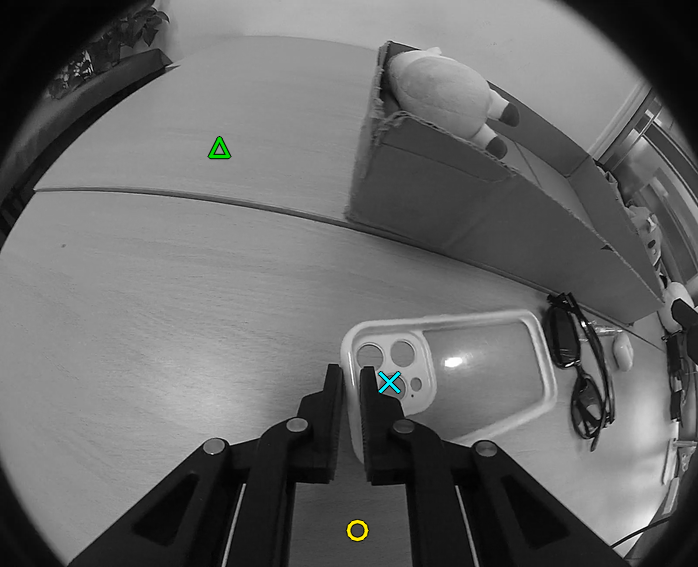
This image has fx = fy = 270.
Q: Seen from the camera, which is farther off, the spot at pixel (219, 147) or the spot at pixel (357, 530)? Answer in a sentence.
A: The spot at pixel (219, 147) is the more distant one.
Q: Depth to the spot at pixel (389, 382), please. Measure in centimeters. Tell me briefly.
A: Somewhere near 13.2 centimeters.
